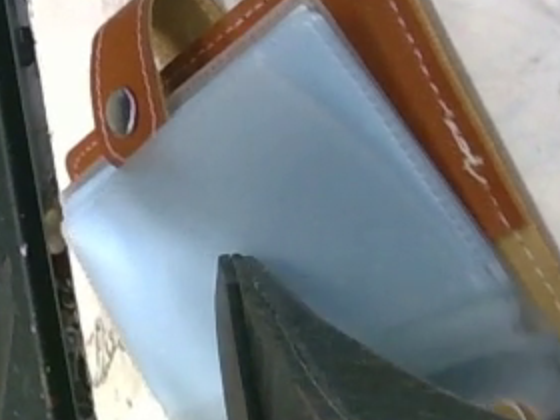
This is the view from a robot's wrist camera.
For point (393, 397) versus point (251, 275), closer to the camera is point (393, 397).
Measured from the camera, point (85, 371) is 23.1 cm away.
In this image, the depth of point (365, 327) is roughly 13.6 cm.
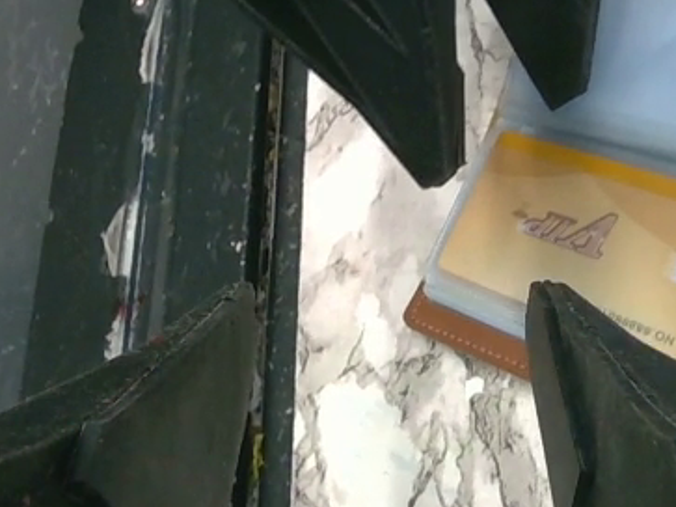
For point (12, 41) versus point (382, 30), closer to the camera is point (382, 30).
Measured from the camera, point (153, 280) is 33.7 cm away.
In this image, the depth of point (349, 291) is roughly 28.2 cm.
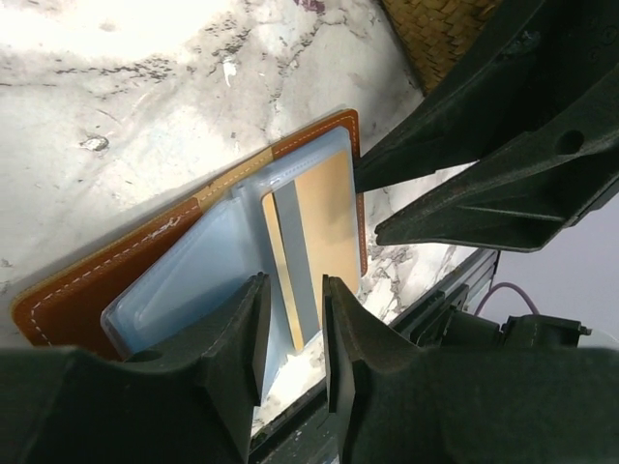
For point (349, 276) versus point (205, 136), closer to the camera is point (205, 136).
Measured from the camera, point (300, 72) is 15.8 cm away.
In this image, the depth of point (477, 154) is roughly 20.8 cm.
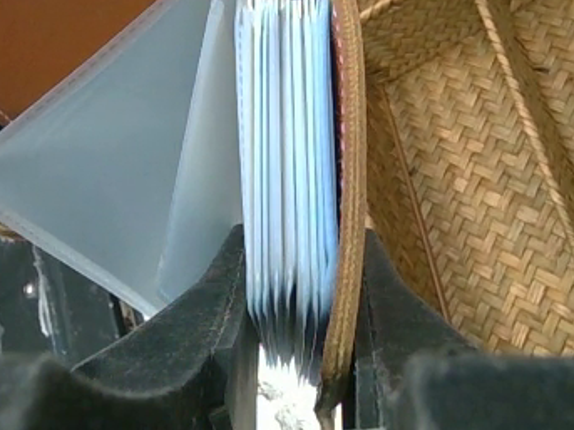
For point (531, 168) versus point (64, 302), closer to the camera is point (531, 168).
Measured from the camera, point (422, 221) is 34.2 cm away.
In this image, the depth of point (554, 92) is roughly 31.1 cm.
